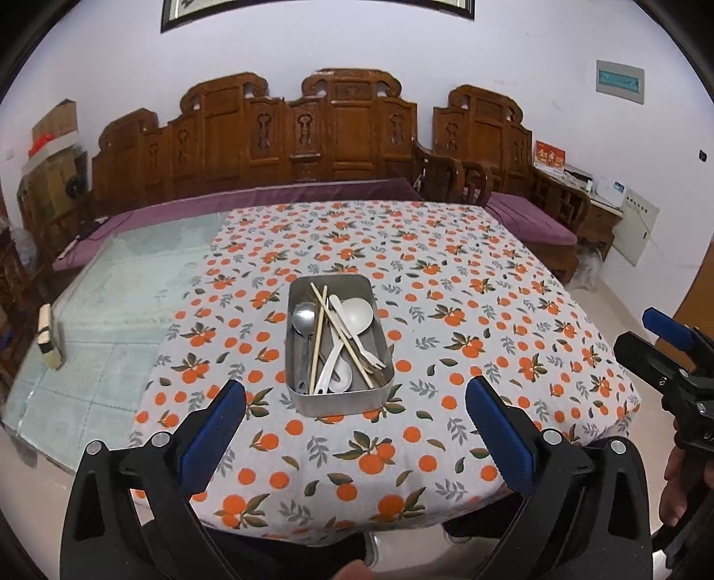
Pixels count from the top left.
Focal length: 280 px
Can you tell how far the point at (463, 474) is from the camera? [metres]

About 0.250 metres

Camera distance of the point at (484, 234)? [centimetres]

About 69.3 centimetres

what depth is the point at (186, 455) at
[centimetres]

About 6.2 centimetres

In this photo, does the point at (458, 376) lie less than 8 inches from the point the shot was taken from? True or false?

False

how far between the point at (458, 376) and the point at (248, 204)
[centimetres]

About 112.6 centimetres

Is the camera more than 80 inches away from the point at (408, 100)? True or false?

False

